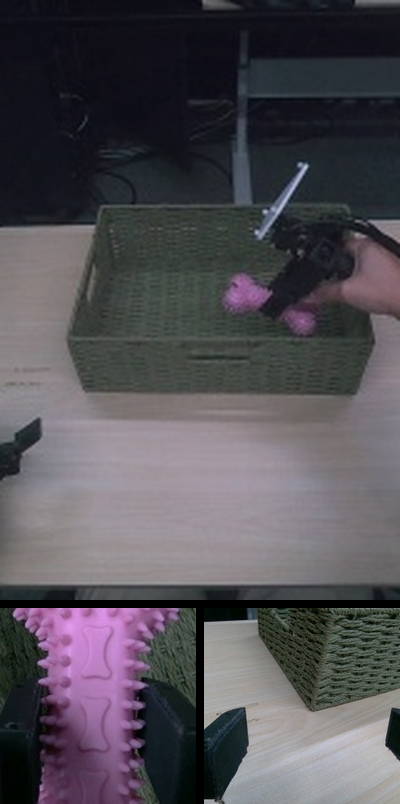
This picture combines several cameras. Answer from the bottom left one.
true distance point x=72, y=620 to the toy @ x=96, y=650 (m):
0.010
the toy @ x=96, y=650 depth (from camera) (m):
0.082
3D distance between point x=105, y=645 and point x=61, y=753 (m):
0.030
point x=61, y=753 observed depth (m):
0.082
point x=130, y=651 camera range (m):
0.083
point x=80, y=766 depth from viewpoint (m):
0.081
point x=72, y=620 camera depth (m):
0.082
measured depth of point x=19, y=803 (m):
0.073
